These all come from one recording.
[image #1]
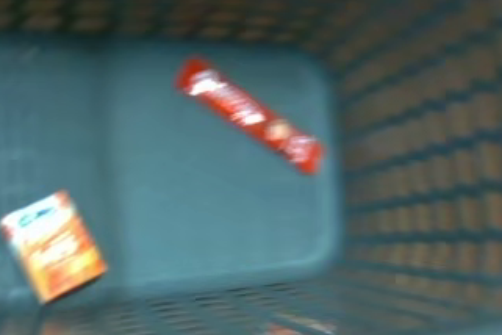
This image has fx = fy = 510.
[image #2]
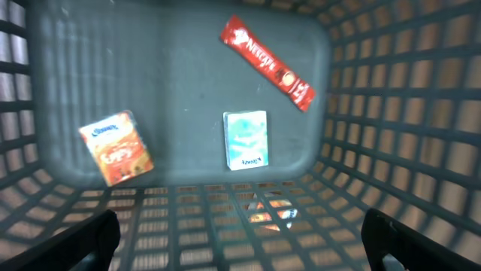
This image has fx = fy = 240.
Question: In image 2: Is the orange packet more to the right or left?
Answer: left

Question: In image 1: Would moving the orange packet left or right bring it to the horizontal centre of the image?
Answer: right

